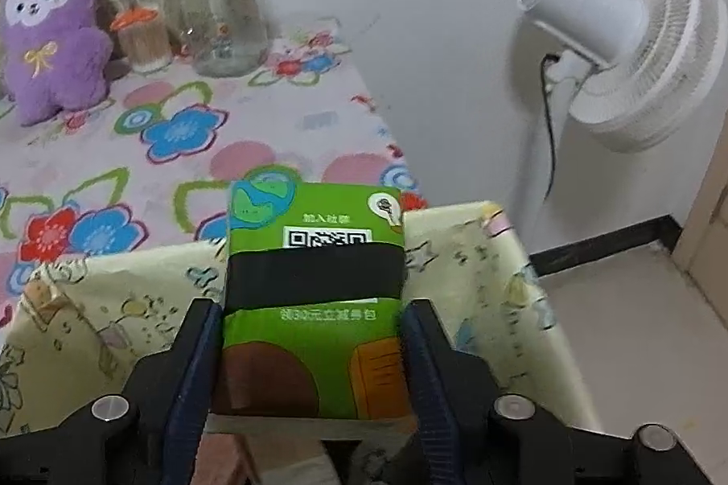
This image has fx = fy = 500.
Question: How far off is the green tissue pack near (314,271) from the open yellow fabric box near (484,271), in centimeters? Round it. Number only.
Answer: 9

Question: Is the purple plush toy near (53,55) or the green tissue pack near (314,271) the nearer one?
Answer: green tissue pack

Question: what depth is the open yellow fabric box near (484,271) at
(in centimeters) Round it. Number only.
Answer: 19

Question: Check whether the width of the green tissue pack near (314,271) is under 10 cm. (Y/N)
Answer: Y

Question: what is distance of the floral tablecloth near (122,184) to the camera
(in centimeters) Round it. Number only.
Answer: 40

